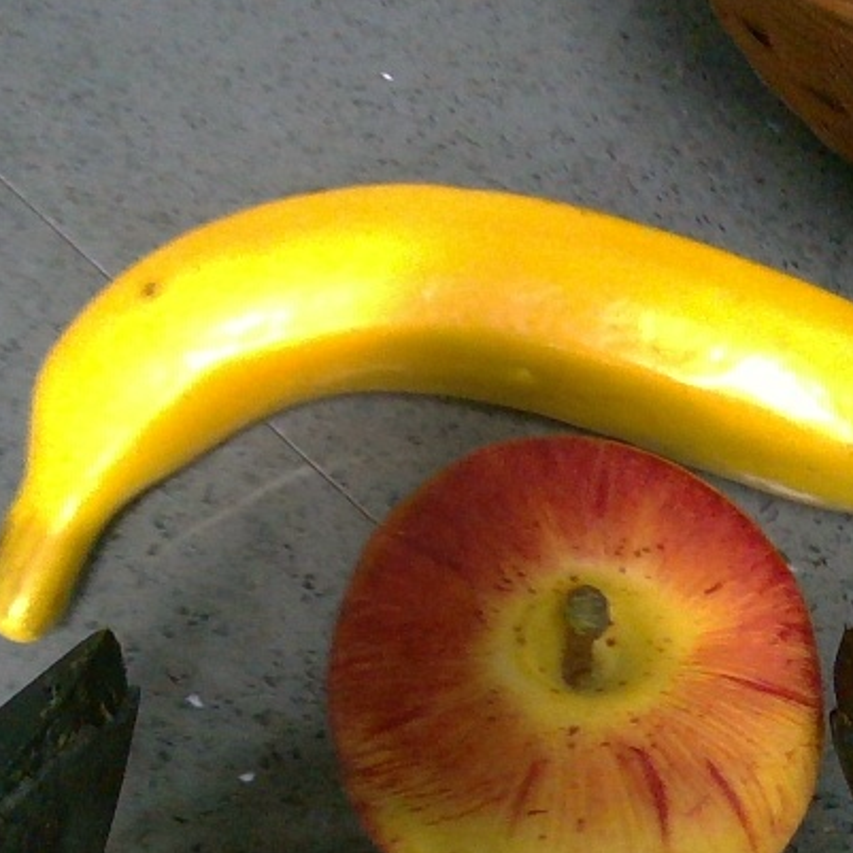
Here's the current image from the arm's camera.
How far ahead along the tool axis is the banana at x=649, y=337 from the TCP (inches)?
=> 2.4 inches
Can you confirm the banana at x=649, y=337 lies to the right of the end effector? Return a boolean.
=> true
